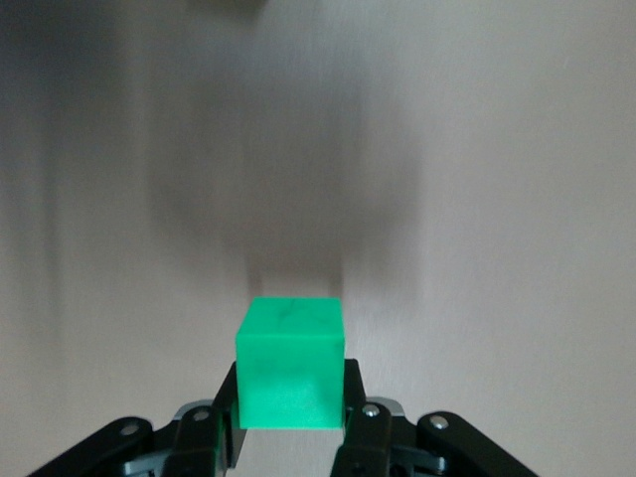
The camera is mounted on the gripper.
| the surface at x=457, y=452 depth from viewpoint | 10cm |
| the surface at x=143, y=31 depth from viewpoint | 19cm |
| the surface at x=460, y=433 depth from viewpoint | 10cm |
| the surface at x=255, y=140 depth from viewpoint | 20cm |
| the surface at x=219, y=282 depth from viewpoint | 21cm |
